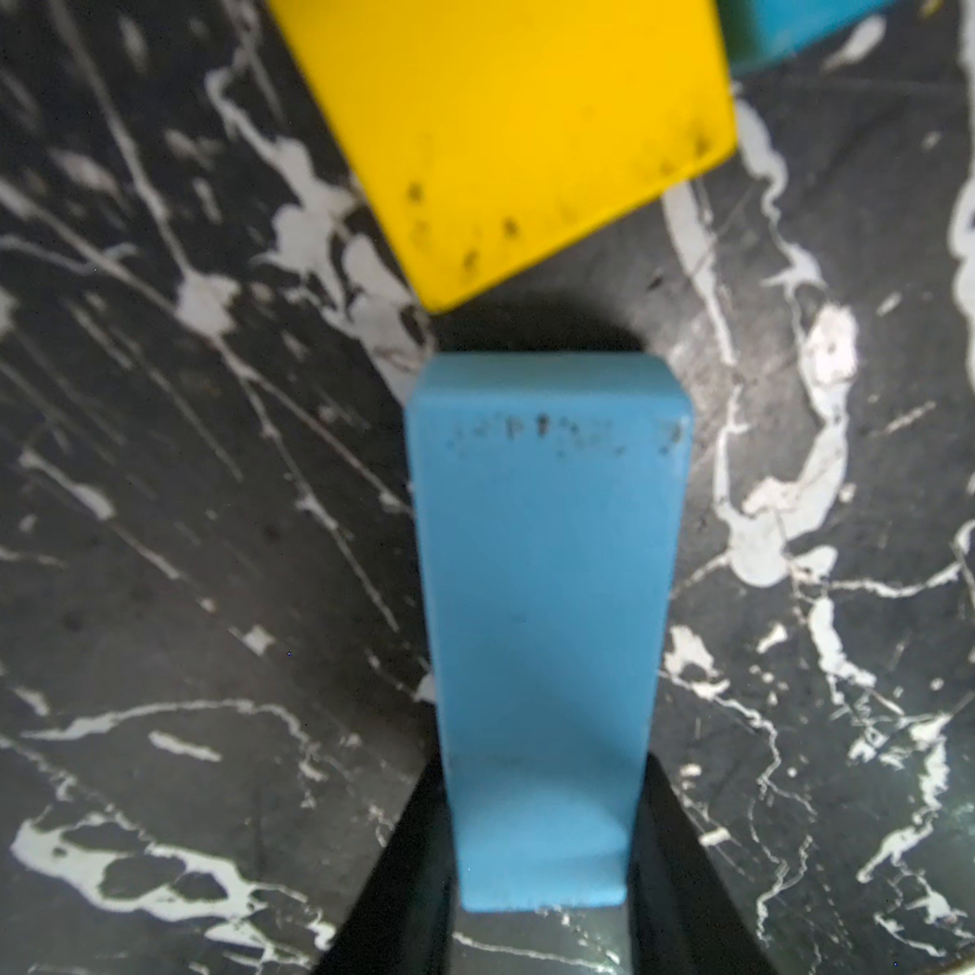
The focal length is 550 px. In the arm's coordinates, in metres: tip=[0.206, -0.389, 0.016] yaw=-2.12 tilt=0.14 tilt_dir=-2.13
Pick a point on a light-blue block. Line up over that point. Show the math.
Light-blue block: pixel (548, 438)
Spot straight below the gripper: (545, 783)
Offset right in the picture: about -0.002 m
Offset up in the picture: about 0.067 m
Picture right, in the arm's axes = (cos(yaw), sin(yaw)) = (cos(-2.12), sin(-2.12)) = (-0.522, -0.853)
Picture up, in the arm's axes = (-sin(yaw), cos(yaw)) = (0.853, -0.522)
Move = offset right * picture right + offset up * picture up = -0.002 * (-0.522, -0.853) + 0.067 * (0.853, -0.522) = (0.058, -0.033) m
New position = tip + move = (0.206, -0.389) + (0.058, -0.033) = (0.264, -0.422) m
Distance to move = sqrt(0.058^2 + (-0.033)^2) = 0.067 m
Lined up before moving (within 0.02 m)? 0.067 >= 0.02, so no
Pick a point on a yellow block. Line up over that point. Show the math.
Yellow block: pixel (515, 116)
Spot straight below the gripper: (545, 783)
Offset right in the picture: about -0.005 m
Offset up in the picture: about 0.092 m
Picture right, in the arm's axes = (cos(yaw), sin(yaw)) = (cos(-2.12), sin(-2.12)) = (-0.522, -0.853)
Picture up, in the arm's axes = (-sin(yaw), cos(yaw)) = (0.853, -0.522)
Move = offset right * picture right + offset up * picture up = -0.005 * (-0.522, -0.853) + 0.092 * (0.853, -0.522) = (0.081, -0.044) m
New position = tip + move = (0.206, -0.389) + (0.081, -0.044) = (0.287, -0.433) m
Distance to move = sqrt(0.081^2 + (-0.044)^2) = 0.092 m
Lined up before moving (within 0.02 m)? 0.092 >= 0.02, so no
